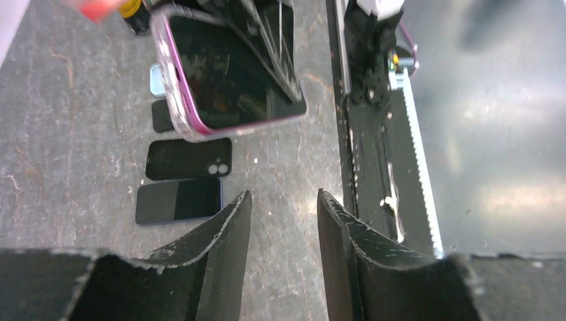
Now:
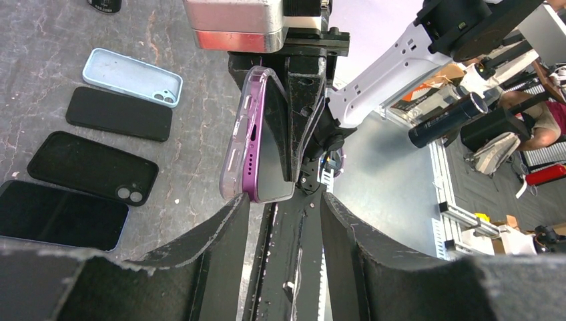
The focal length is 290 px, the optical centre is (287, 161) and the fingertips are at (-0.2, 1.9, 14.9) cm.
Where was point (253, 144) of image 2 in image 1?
[182, 84]
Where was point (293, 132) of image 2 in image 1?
[260, 55]
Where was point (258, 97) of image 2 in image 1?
[166, 40]
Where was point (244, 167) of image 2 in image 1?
[184, 108]
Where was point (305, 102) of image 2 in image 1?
[245, 20]
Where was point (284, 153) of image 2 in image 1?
[267, 79]
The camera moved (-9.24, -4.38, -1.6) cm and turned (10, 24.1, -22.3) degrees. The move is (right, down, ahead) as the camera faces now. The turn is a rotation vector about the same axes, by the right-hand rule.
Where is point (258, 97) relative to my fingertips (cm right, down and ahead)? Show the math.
In image 1: (166, 40)
Lens distortion: small
Corrected for the turn = (166, 40) rotated by (-10, -24.1, 22.3) degrees = (68, 3)
Parallax in x = 68 - 258 = -190 px
Pixels from centre = 68 - 287 = -219 px
Depth = (focal length × move right - pixels from centre × move ahead) / parallax = (290 × (-9.24) - (-219) × (-1.6)) / (-190) = (-2679.6 - 350.4) / (-190) = -3030 / (-190) = 15.9 cm
Right of the camera = (x - centre x) × depth / focal length = (258 - 287) × 15.9 / 290 = -1.6 cm
Down from the camera = (y - centre y) × depth / focal length = (97 - 161) × 15.9 / 290 = -3.5 cm
Offset = (right, down, depth) - fingertips = (-1.6, -3.5, 15.9) - (-0.2, 1.9, 14.9) = (-1.4, -5.4, 1.0) cm
Would the fingertips close on that exact spot? no
